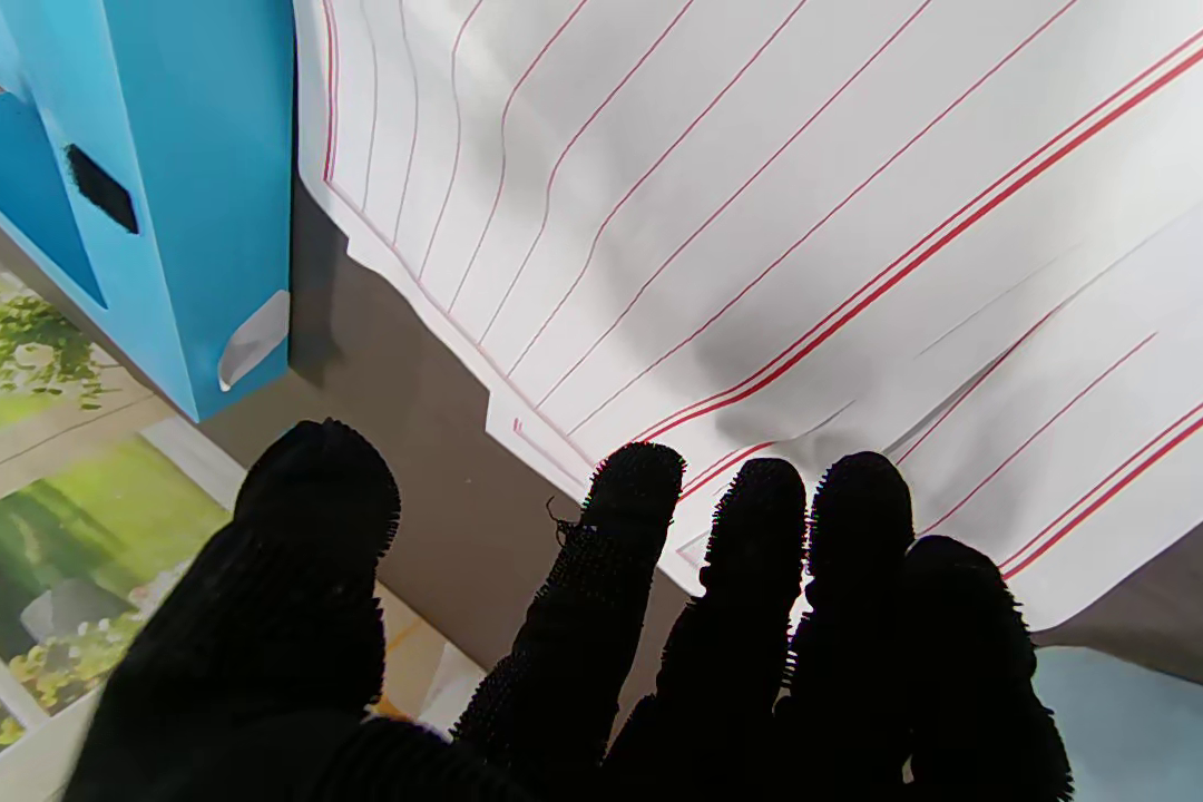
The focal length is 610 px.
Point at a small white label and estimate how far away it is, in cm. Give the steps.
Pixel: (253, 336)
Edge pixels: (218, 374), (289, 307)
Size in the image = sqrt((289 - 218)^2 + (374 - 307)^2) = 98 px
Physical size: about 4.6 cm
Depth = focal length * physical size / size in the image = 610 * 4.6 / 98 = 28.6 cm
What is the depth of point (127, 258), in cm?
23.2
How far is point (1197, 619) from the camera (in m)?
0.141
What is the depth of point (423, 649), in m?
0.486
